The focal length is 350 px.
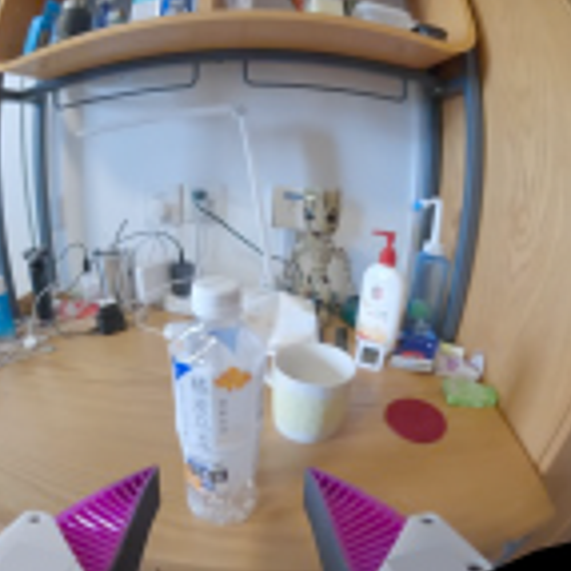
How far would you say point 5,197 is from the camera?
0.69m

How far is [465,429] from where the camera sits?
1.240ft

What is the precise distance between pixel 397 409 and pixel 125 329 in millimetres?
462

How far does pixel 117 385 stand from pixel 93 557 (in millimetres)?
401

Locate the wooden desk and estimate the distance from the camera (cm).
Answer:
(61, 429), 32.0 cm

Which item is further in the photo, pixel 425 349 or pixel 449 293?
pixel 449 293

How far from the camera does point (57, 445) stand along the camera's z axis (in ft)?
0.97

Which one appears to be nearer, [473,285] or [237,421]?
[237,421]

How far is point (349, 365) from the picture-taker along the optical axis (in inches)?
14.56

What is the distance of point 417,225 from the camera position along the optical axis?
2.309 feet

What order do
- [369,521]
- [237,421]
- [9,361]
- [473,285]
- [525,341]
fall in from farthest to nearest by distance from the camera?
1. [473,285]
2. [9,361]
3. [525,341]
4. [237,421]
5. [369,521]

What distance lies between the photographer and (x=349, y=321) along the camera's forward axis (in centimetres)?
65.6

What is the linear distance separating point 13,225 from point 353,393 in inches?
35.79

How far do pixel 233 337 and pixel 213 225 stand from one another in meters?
0.55

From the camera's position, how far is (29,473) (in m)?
0.25

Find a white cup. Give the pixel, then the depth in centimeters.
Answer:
[309,393], 32.4 centimeters

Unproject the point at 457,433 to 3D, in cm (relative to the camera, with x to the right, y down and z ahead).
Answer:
(22.5, 17.3, 37.2)

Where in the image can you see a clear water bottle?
(213,421)

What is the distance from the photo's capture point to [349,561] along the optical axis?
72 mm

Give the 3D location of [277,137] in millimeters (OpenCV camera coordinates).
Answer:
(-7, -301, 664)
